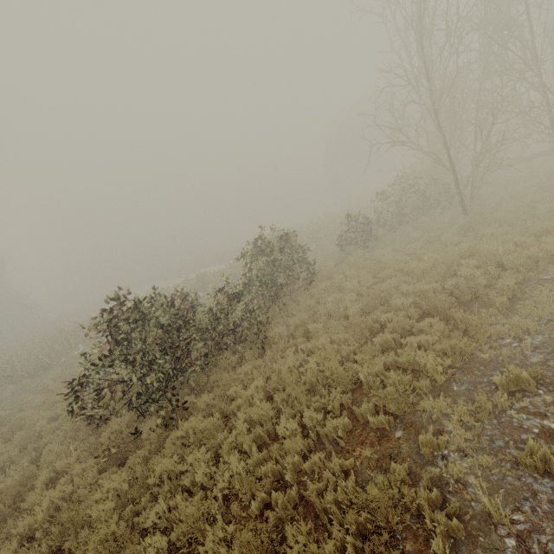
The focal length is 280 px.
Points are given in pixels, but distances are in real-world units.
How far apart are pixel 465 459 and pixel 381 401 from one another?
1328mm

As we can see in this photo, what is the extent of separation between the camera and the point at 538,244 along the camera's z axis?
27.9 ft

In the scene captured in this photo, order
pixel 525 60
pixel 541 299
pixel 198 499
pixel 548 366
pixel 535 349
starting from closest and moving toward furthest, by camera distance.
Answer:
1. pixel 198 499
2. pixel 548 366
3. pixel 535 349
4. pixel 541 299
5. pixel 525 60

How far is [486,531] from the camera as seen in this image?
3.15 metres

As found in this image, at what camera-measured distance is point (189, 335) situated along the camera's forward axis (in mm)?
7723

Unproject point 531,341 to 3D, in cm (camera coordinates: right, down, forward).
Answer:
(500, 126, 543)

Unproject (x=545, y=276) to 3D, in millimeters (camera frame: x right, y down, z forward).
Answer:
(7031, -11, 7246)

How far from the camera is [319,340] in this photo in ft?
25.1

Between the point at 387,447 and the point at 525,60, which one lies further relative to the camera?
the point at 525,60

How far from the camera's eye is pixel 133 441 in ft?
22.2

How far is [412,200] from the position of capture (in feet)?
57.8

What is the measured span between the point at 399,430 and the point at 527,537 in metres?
1.86

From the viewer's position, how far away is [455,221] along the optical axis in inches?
552

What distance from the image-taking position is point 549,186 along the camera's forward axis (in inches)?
502

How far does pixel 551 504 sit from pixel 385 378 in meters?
2.70

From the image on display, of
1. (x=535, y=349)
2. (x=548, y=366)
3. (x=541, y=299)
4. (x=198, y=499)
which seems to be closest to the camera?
(x=198, y=499)

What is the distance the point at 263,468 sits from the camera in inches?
186

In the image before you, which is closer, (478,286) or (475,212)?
(478,286)

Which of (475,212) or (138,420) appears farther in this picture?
(475,212)

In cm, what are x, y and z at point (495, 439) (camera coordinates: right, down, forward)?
(317, 236, 402)
